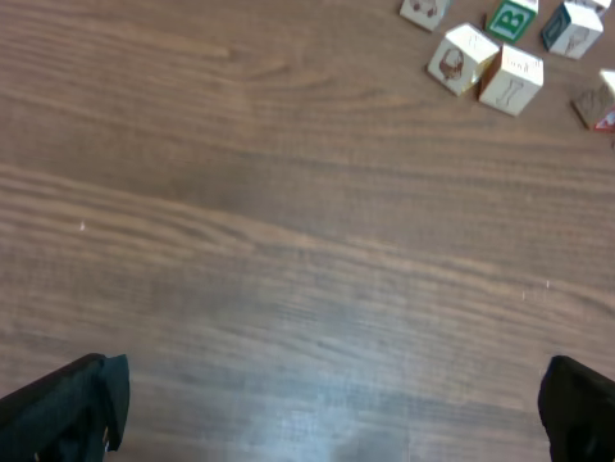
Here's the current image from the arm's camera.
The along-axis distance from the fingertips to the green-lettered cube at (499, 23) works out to 0.314 m.
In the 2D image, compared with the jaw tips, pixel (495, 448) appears lower.
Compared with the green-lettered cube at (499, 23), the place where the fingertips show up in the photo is lower.
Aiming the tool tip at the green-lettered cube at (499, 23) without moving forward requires 0.149 m right and 0.077 m up.
